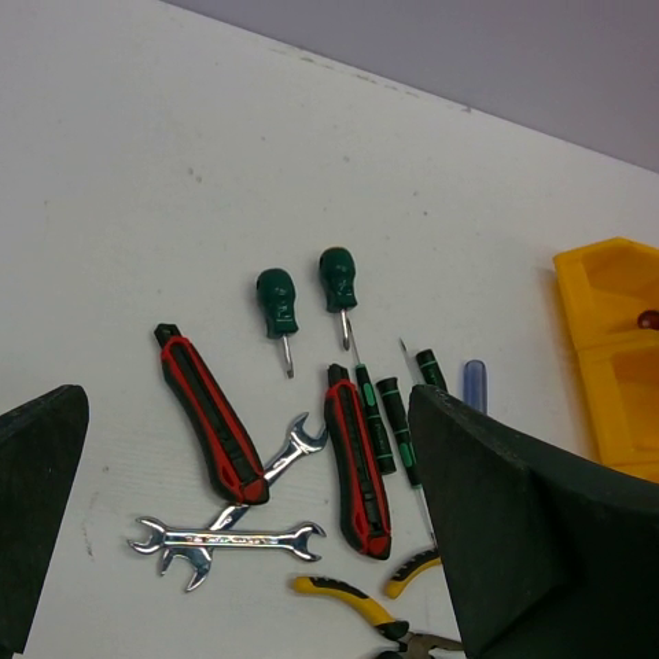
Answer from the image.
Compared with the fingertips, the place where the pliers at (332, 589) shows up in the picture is lower.
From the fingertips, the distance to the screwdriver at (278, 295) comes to 31.2 cm.
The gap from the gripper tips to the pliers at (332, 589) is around 29.8 cm.
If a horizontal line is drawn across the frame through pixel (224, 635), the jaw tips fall above it.
